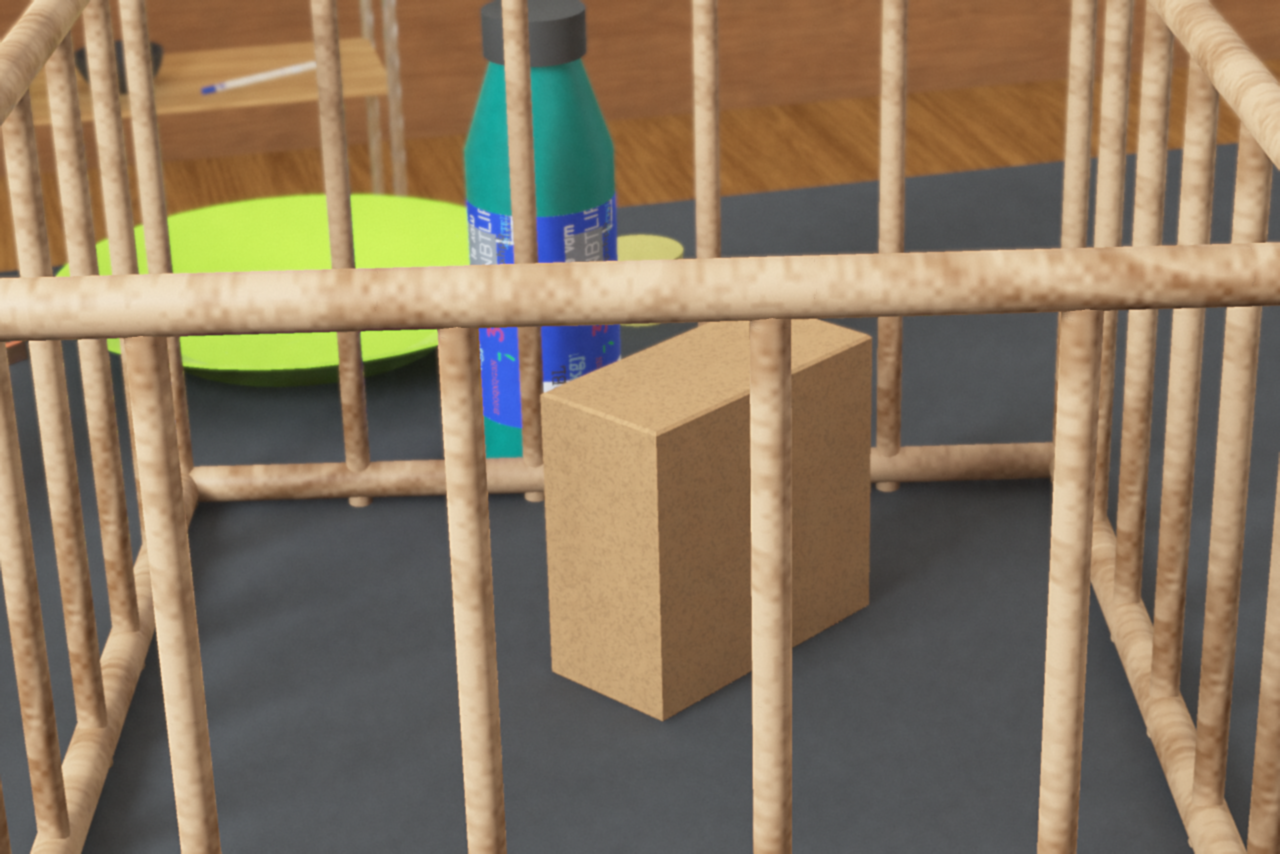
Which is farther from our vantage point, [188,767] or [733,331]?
[733,331]

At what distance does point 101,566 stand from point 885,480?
0.738 ft

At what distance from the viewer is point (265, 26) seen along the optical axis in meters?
4.070

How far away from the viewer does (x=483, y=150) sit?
2.423ft

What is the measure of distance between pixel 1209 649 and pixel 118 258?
29.6cm

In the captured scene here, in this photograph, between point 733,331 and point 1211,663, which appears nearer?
point 1211,663

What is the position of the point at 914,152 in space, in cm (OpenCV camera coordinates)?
(43.1, -43.1, 406.7)

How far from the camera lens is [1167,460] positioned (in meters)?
0.595

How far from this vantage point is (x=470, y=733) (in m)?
0.453

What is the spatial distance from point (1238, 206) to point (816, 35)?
3819mm

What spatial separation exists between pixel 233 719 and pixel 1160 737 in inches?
8.90

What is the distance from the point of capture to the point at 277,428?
808mm

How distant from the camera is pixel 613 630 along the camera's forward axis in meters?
0.638

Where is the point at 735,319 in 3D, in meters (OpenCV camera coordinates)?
(0.016, -0.018, 0.422)

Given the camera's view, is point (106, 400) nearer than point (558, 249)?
Yes

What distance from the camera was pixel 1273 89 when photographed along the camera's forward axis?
50.2 cm

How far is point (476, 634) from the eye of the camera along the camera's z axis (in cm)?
44.5
